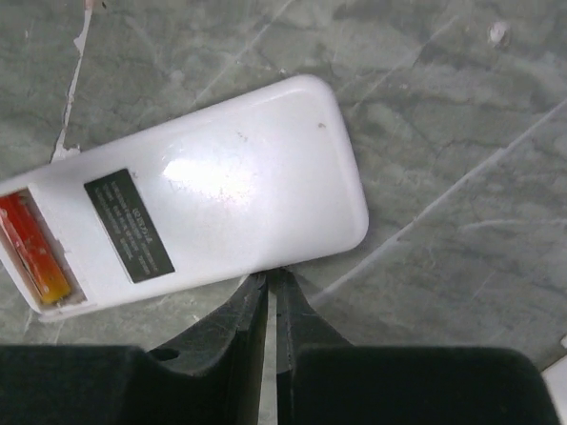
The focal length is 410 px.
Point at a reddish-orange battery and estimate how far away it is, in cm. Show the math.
Position in the image: (9, 209)
Opposite edges: (4, 196), (58, 299)
Span in pixels = √((58 - 4)² + (299 - 196)²) = 116 px
Physical span ≈ 4.0 cm
Distance from the camera = focal length · physical span / span in pixels = 410 · 4.0 / 116 = 14.1 cm
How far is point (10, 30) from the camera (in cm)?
13.5
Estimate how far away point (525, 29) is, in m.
0.115
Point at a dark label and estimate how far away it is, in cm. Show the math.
Position in the image: (115, 199)
Opposite edges: (105, 176), (153, 278)
Span in pixels = √((153 - 105)² + (278 - 176)²) = 113 px
Physical span ≈ 3.6 cm
Distance from the camera = focal length · physical span / span in pixels = 410 · 3.6 / 113 = 13.1 cm
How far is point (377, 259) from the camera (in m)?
0.145
